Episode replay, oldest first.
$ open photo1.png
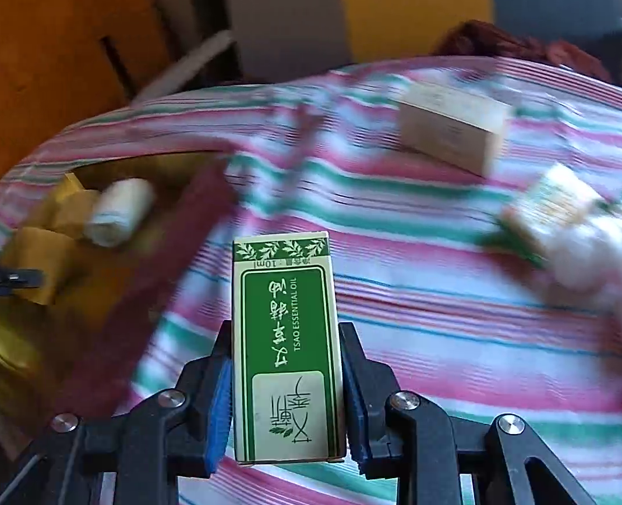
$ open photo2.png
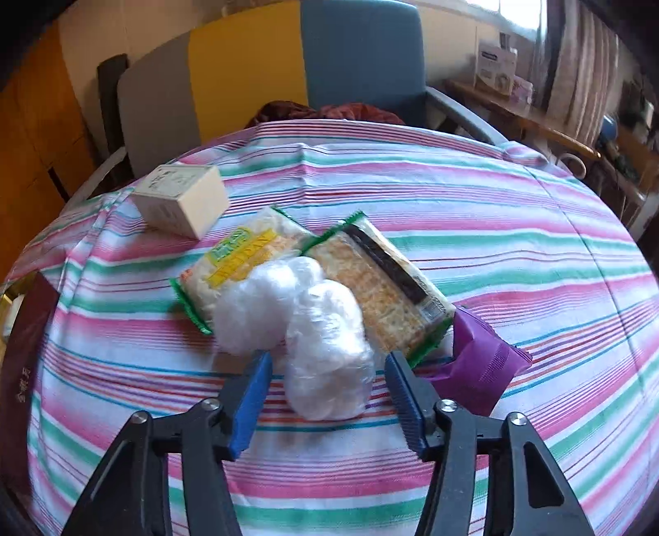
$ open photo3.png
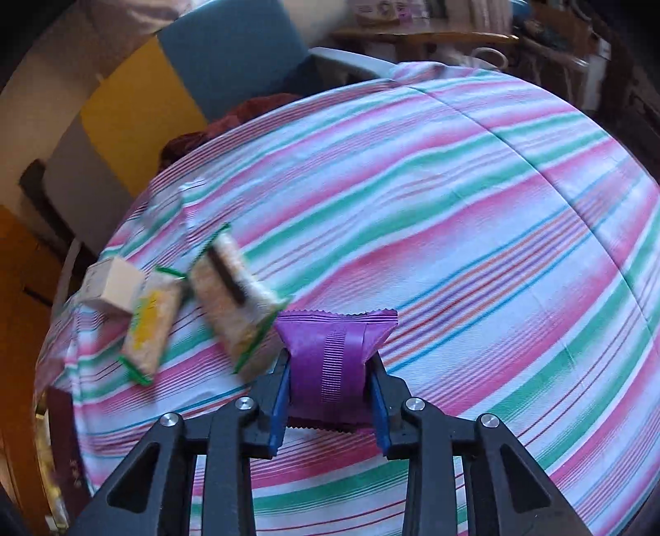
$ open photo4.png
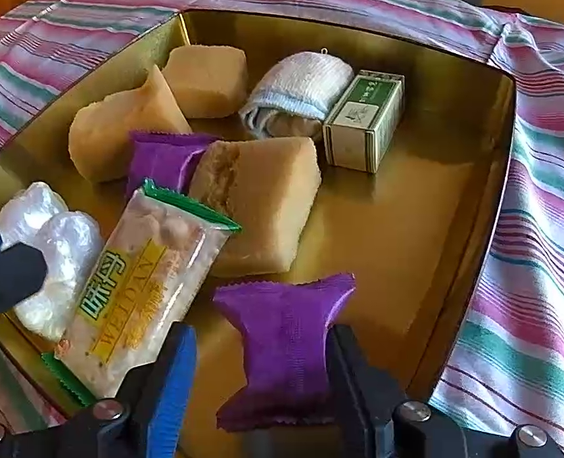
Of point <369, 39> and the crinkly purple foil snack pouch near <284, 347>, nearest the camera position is the crinkly purple foil snack pouch near <284, 347>.
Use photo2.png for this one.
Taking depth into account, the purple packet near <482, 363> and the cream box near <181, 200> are 228 mm apart.
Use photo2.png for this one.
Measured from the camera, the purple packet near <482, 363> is 98 mm away.
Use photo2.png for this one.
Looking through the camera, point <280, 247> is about 169 mm away.
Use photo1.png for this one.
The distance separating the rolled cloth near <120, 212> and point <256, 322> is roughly 275 mm.
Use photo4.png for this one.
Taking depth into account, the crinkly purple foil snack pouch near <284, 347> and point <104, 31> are 460 mm apart.
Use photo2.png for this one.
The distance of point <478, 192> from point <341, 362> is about 237 mm.
